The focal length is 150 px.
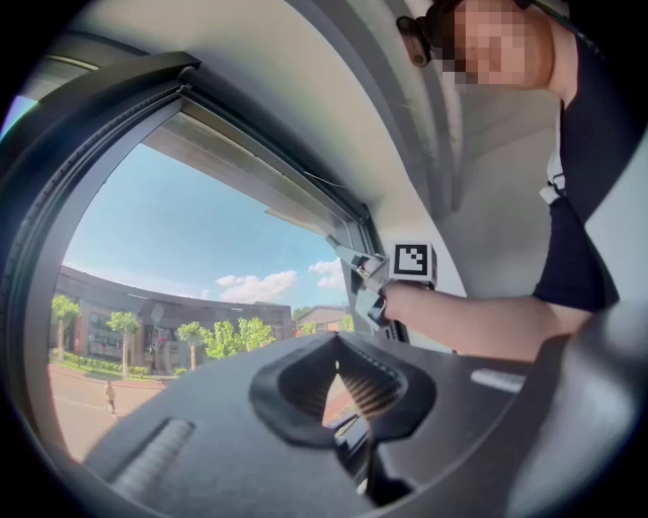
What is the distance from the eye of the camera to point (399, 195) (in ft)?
2.144

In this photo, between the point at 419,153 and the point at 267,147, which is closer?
the point at 267,147

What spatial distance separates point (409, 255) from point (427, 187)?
1044mm

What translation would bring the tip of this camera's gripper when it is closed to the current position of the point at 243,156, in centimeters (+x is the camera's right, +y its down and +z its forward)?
(-25.6, -35.0, 24.4)

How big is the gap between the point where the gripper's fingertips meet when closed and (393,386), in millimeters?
60

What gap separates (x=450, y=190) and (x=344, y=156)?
3.340 feet

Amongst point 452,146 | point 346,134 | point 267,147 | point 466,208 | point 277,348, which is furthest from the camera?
point 466,208

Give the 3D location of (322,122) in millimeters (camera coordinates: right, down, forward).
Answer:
(-23, -421, 375)

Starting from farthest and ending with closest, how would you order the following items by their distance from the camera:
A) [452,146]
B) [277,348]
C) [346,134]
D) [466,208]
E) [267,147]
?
1. [466,208]
2. [452,146]
3. [346,134]
4. [267,147]
5. [277,348]

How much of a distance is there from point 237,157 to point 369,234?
1.894ft

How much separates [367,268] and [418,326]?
0.131 meters

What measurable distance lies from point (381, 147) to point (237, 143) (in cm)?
47.0

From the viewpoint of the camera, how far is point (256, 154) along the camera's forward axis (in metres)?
0.346

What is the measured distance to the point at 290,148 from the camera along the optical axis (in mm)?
354

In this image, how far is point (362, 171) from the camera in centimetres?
56.7

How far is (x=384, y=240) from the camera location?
665 millimetres

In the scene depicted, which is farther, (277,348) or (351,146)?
(351,146)

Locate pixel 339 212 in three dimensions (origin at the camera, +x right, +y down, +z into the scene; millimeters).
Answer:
(41, -201, 639)

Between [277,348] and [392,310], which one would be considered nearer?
[277,348]

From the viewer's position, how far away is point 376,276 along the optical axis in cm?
25.0

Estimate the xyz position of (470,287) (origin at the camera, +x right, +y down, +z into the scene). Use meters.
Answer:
(1.181, 0.239, 1.008)

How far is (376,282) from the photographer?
0.247 meters

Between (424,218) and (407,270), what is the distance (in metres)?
0.481

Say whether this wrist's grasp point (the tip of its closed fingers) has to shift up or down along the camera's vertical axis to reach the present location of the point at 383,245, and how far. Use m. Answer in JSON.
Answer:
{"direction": "up", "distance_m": 0.118}

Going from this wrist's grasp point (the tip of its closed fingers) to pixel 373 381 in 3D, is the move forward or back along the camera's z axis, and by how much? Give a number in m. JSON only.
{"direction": "back", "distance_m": 0.043}

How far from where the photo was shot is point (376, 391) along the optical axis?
65 millimetres

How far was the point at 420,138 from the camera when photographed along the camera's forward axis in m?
0.586
